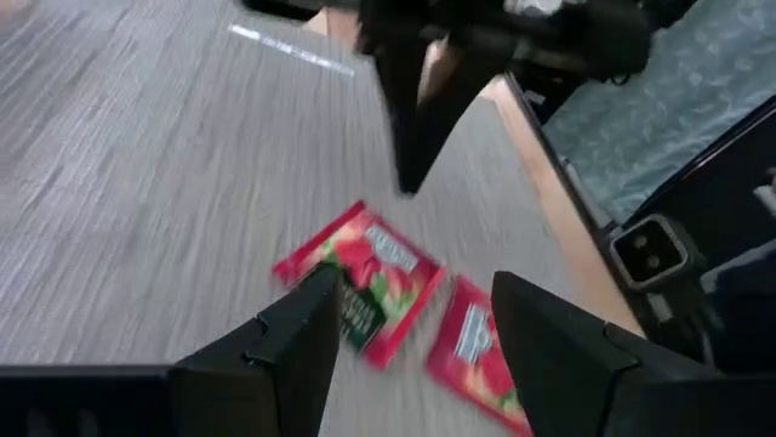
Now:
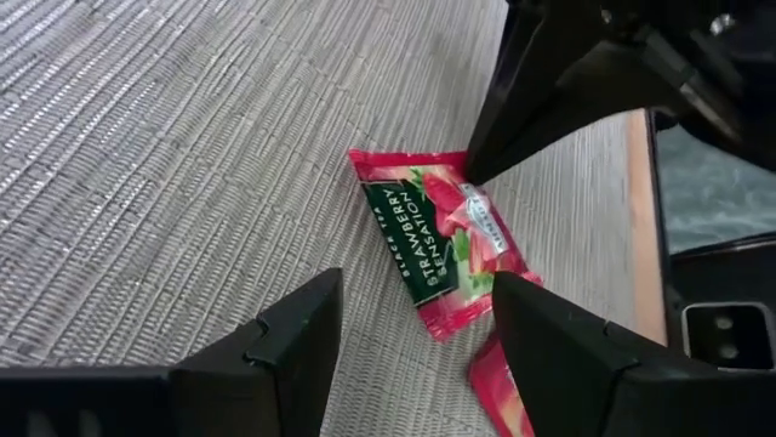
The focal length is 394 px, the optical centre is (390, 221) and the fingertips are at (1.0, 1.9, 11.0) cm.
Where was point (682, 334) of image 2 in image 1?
[619, 264]
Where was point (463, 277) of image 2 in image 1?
[388, 308]
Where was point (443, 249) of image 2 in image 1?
[367, 298]
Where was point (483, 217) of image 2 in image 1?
[390, 249]
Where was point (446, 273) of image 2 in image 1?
[374, 315]
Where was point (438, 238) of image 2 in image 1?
[360, 292]
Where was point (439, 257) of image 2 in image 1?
[365, 307]
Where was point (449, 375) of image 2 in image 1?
[411, 376]
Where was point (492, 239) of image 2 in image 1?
[402, 264]
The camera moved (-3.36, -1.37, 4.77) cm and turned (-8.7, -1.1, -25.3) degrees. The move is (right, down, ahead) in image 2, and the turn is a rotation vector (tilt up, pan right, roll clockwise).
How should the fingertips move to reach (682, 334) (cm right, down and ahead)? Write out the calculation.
In image 1: (619, 264)
Lens distortion: small
Without the rotation = (619, 264) rotated by (8.7, 1.1, 25.3) degrees = (596, 300)
Disparity in x = 596 - 682 = -86 px
Pixels from centre = 596 - 390 = 206 px
Depth = (focal length * move right - pixels from centre * move ahead) / disparity = (394 * (-3.36) - 206 * 4.77) / (-86) = (-1323.84 - 982.62) / (-86) = -2306.46 / (-86) = 26.8 cm
Right of the camera ≈ 20.1 cm
Down from the camera ≈ 7.7 cm
From the fingertips = (right, down, depth) - fingertips = (20.1, 7.7, 26.8) - (1.0, 1.9, 11.0) = (19.1, 5.8, 15.8) cm
Between the fingers? no
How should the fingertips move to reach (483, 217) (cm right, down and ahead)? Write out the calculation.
In image 1: (390, 249)
Lens distortion: small
Without the rotation = (390, 249) rotated by (8.7, 1.1, 25.3) degrees = (398, 190)
Disparity in x = 398 - 483 = -85 px
Pixels from centre = 398 - 390 = 8 px
Depth = (focal length * move right - pixels from centre * move ahead) / disparity = (394 * (-3.36) - 8 * 4.77) / (-85) = (-1323.84 - 38.16) / (-85) = -1362 / (-85) = 16.0 cm
Right of the camera = (x - centre x) * depth / focal length = (483 - 390) * 16.0 / 394 = 3.8 cm
Down from the camera = (y - centre y) * depth / focal length = (217 - 221) * 16.0 / 394 = -0.2 cm
From the fingertips = (right, down, depth) - fingertips = (3.8, -0.2, 16.0) - (1.0, 1.9, 11.0) = (2.8, -2.1, 5.0) cm
Between the fingers? no
